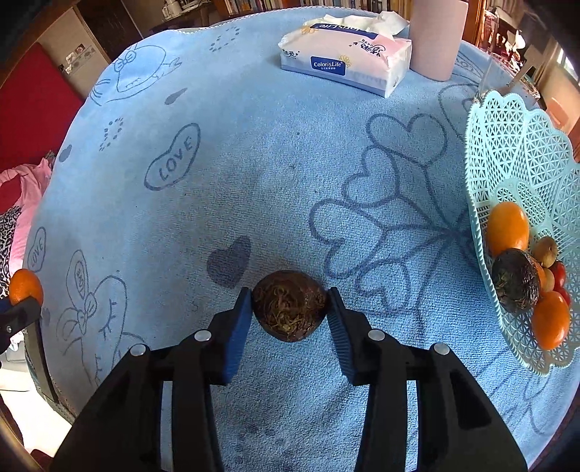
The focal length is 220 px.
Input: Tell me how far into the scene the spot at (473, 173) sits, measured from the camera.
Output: 0.086 m.
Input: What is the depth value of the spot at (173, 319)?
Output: 0.142 m.
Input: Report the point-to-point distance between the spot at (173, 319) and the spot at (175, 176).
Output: 0.126 m.
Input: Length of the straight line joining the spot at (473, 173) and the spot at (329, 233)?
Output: 0.099 m.
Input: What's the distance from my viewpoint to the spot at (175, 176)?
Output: 0.184 m.
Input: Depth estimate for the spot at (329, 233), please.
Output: 0.141 m.
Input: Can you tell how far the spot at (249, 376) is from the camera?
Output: 0.122 m.
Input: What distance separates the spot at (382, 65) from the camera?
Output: 0.137 m.
